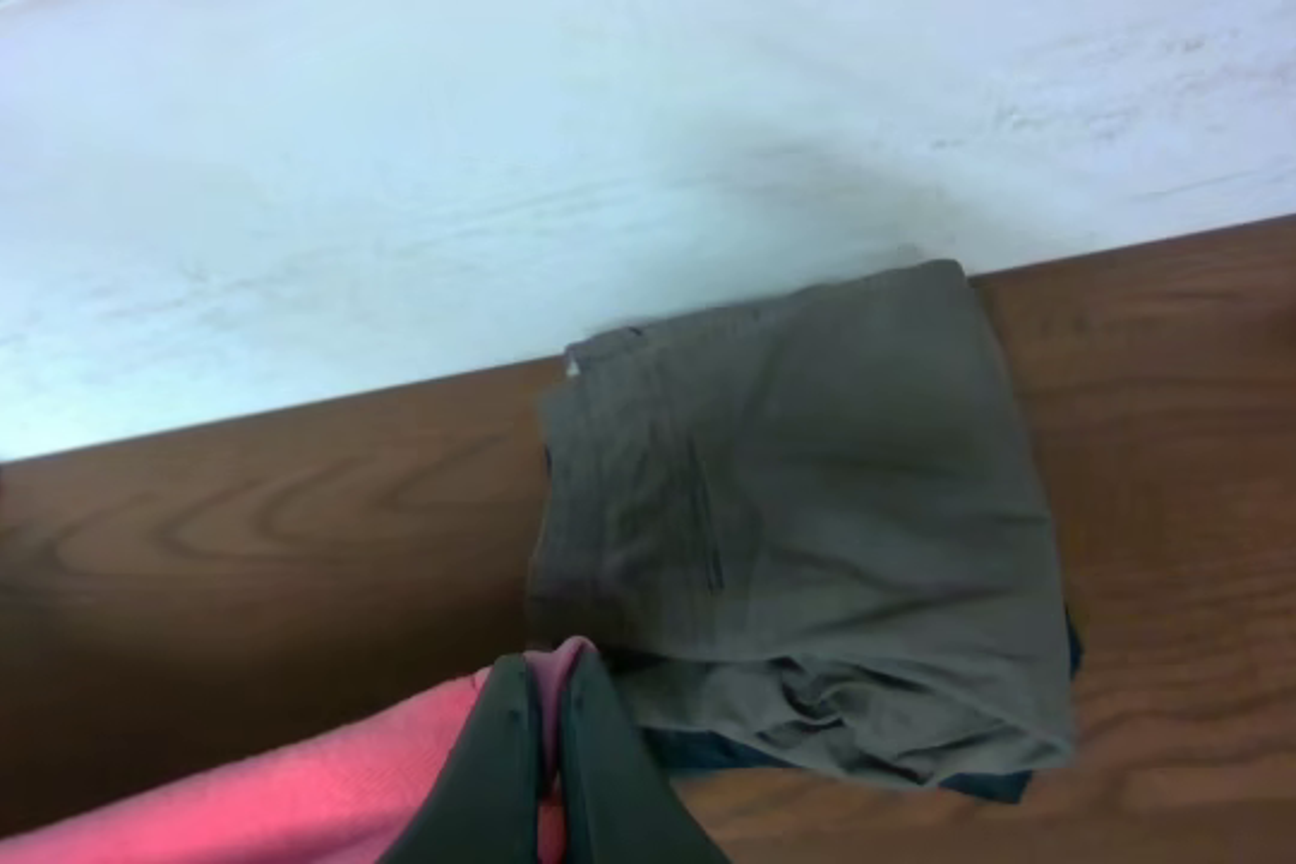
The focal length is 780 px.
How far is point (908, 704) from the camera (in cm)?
34.1
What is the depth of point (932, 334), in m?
0.41
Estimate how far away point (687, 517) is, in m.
0.45
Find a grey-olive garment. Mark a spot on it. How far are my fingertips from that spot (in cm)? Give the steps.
Where the fingertips would meet: pixel (543, 714), depth: about 9.5 cm
Grey-olive garment: pixel (795, 543), depth: about 41.2 cm
Ahead = object depth - fingertip depth = 41.2 - 9.5 = 31.7 cm
Right of the fingertips: about 13.3 cm
Down from the fingertips: about 2.6 cm
Straight-line distance = sqrt(ahead^2 + right^2 + down^2) = sqrt(31.7^2 + 13.3^2 + 2.6^2) = 34.5 cm
